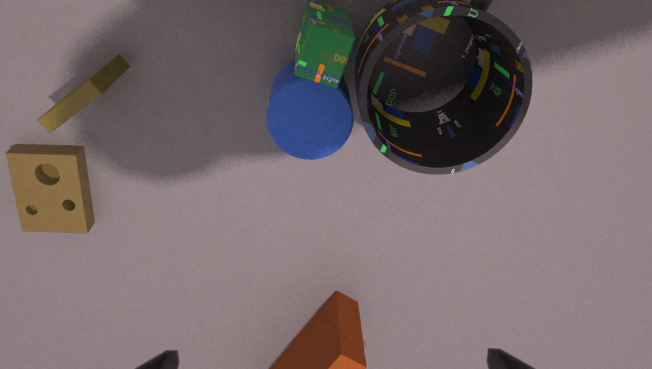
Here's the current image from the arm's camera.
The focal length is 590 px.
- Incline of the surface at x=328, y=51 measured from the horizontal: 0 deg
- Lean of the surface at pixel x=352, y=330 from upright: 0 deg
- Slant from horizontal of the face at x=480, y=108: 86 deg
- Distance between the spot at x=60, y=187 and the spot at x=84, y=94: 10.4 centimetres
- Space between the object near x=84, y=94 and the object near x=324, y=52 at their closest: 11.2 centimetres
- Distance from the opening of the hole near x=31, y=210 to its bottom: 0.6 centimetres
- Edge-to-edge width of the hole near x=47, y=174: 1.7 centimetres
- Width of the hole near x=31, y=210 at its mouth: 0.8 centimetres
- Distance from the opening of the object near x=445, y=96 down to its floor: 8.0 centimetres
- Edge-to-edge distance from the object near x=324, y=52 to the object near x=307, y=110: 0.7 centimetres
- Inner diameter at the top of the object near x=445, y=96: 8.6 centimetres
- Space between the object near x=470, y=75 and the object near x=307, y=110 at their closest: 0.5 centimetres
